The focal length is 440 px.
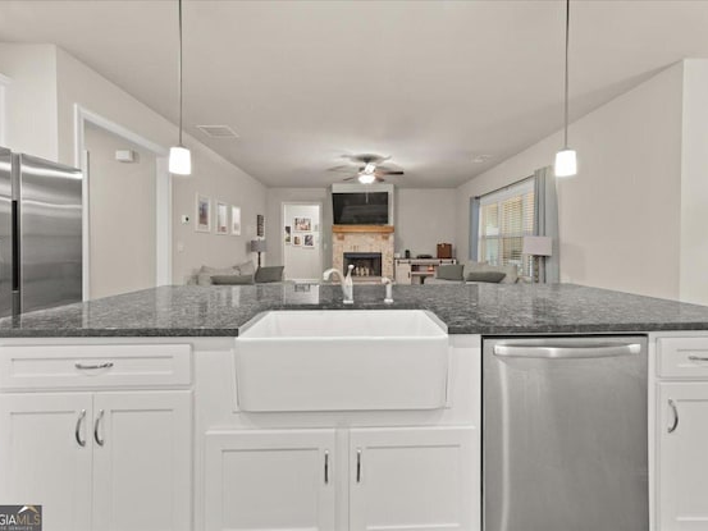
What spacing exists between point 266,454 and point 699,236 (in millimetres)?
3724

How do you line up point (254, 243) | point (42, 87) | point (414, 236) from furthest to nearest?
point (414, 236) > point (254, 243) > point (42, 87)

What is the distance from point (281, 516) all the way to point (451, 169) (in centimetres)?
701

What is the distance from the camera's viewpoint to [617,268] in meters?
4.16

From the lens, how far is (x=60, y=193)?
2.97 m

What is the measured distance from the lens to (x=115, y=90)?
13.0 ft

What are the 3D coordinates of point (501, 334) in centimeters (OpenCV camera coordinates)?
(50, 24, 147)

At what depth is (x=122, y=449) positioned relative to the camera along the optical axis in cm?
143

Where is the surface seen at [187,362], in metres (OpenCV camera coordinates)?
(-0.54, 0.32, 1.45)

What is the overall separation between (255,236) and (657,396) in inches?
320

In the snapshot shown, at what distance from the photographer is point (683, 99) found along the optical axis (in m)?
3.33

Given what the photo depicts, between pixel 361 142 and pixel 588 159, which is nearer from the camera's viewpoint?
pixel 588 159

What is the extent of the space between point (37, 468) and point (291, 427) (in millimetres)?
789

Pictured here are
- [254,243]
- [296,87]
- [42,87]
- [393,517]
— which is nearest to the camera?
[393,517]

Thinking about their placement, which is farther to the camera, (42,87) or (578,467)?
(42,87)

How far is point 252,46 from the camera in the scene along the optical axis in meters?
3.15

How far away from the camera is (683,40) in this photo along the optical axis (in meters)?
2.97

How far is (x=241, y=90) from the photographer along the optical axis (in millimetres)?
3987

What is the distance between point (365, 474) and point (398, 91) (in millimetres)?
3395

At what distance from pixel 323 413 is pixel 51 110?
312 cm

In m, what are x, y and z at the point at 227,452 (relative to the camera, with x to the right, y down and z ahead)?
(-0.41, 0.61, 1.44)

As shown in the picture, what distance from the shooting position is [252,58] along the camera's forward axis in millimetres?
3328

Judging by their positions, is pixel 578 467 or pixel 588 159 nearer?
pixel 578 467
